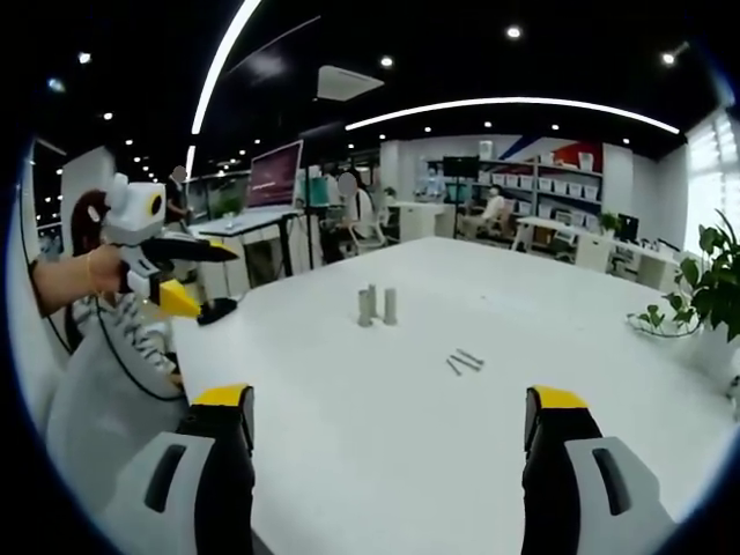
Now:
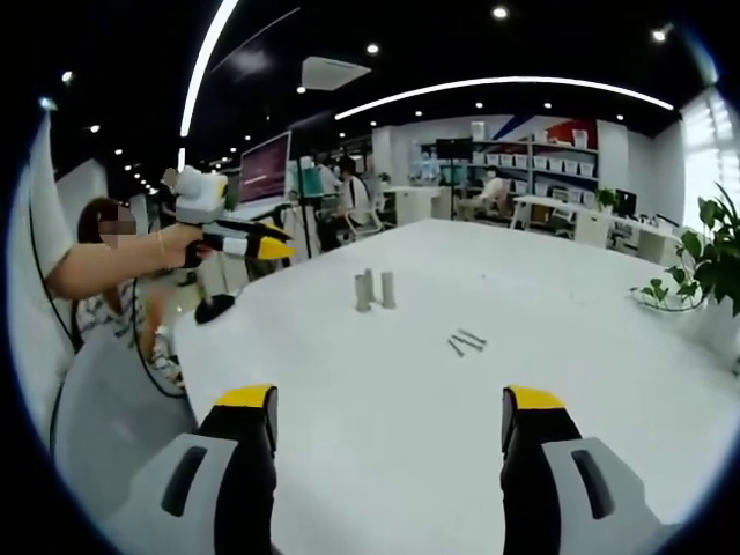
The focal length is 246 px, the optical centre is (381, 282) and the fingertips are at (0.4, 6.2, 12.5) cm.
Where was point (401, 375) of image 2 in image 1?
[400, 391]
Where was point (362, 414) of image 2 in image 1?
[359, 427]
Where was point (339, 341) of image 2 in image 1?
[339, 354]
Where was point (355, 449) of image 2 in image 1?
[350, 459]
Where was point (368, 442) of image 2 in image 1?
[364, 453]
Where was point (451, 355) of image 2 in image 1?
[450, 375]
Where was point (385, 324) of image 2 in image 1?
[386, 340]
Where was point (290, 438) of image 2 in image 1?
[285, 446]
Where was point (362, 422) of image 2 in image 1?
[359, 434]
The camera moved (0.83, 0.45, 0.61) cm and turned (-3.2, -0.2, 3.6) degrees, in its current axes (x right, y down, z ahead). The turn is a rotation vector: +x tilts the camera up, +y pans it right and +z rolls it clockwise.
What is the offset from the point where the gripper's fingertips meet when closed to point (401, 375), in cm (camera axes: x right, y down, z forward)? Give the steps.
Same point in image 1: (400, 391)
Lens distortion: small
With the camera's turn undone = (400, 391) rotated by (3.2, 0.2, -3.6) degrees = (407, 374)
Disparity in x = 407 - 401 = 6 px, too small to triangulate
Estimated depth ≈ 28.5 cm
Right of the camera ≈ 2.4 cm
Down from the camera ≈ 11.3 cm
Offset = (right, down, depth) - fingertips = (2.4, 11.3, 28.5) - (0.4, 6.2, 12.5) = (2.0, 5.1, 16.0) cm
Is that point where the fingertips would close? no
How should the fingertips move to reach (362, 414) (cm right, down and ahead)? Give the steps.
Same point in image 1: (359, 427)
Lens distortion: too large to triangulate
Estimated depth ≈ 23.4 cm
Right of the camera ≈ -2.1 cm
Down from the camera ≈ 14.0 cm
Offset = (right, down, depth) - fingertips = (-2.1, 14.0, 23.4) - (0.4, 6.2, 12.5) = (-2.5, 7.8, 10.9) cm
Is that point where the fingertips would close? no
